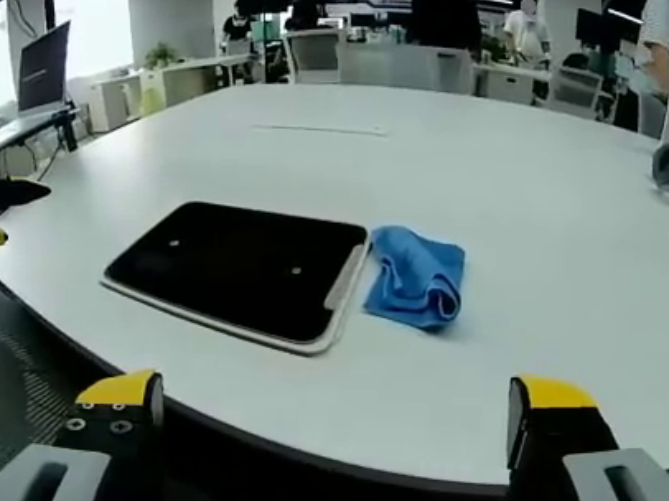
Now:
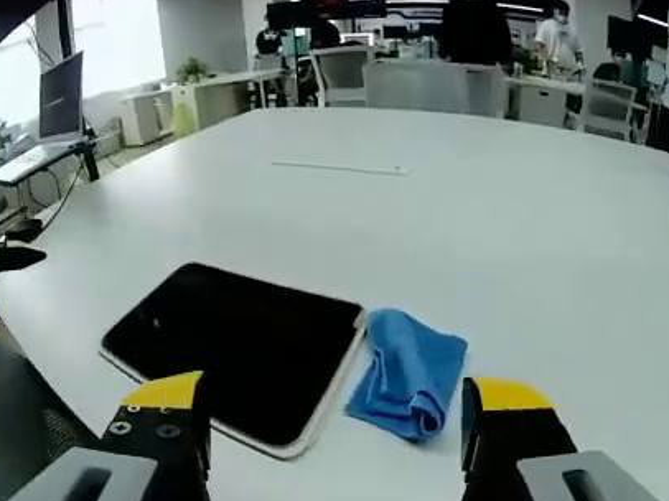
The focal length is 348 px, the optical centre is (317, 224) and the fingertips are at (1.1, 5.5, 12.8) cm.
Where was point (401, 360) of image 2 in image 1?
[410, 262]
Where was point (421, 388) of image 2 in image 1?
[434, 274]
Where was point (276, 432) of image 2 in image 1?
[299, 331]
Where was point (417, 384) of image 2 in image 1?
[431, 273]
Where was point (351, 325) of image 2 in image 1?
[356, 243]
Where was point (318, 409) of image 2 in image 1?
[337, 311]
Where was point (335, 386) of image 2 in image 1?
[350, 289]
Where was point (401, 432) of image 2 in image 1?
[419, 324]
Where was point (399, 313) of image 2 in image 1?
[401, 228]
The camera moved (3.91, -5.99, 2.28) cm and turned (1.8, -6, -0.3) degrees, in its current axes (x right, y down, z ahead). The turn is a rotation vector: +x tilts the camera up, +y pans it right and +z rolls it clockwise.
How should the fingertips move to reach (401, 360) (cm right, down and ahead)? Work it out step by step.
Same point in image 1: (410, 262)
Lens distortion: too large to triangulate
Depth ≈ 22.2 cm
Right of the camera ≈ 5.8 cm
Down from the camera ≈ 9.4 cm
Offset = (right, down, depth) − fingertips = (5.8, 9.4, 22.2) − (1.1, 5.5, 12.8) = (4.7, 3.9, 9.4) cm
Would closing now pinch that exact spot? no
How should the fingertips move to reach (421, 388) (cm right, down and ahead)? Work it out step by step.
Same point in image 1: (434, 274)
Lens distortion: too large to triangulate
Depth ≈ 19.1 cm
Right of the camera ≈ 6.4 cm
Down from the camera ≈ 10.1 cm
Offset = (right, down, depth) − fingertips = (6.4, 10.1, 19.1) − (1.1, 5.5, 12.8) = (5.3, 4.6, 6.3) cm
Would closing now pinch that exact spot? no
